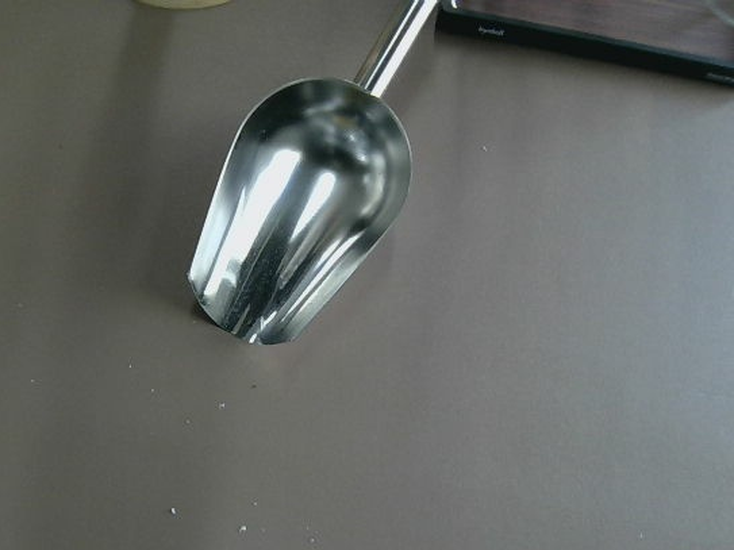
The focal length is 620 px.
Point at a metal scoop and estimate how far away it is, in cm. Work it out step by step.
Pixel: (302, 223)
Opposite edges: (236, 132), (406, 196)
Span in pixels = sqrt((406 - 236)^2 + (196 - 132)^2) = 182 px
Physical span ≈ 9.7 cm
Distance from the camera = focal length * physical span / span in pixels = 620 * 9.7 / 182 = 33.0 cm
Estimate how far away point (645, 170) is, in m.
0.38
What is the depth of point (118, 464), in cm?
34.6
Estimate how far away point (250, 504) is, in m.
0.34
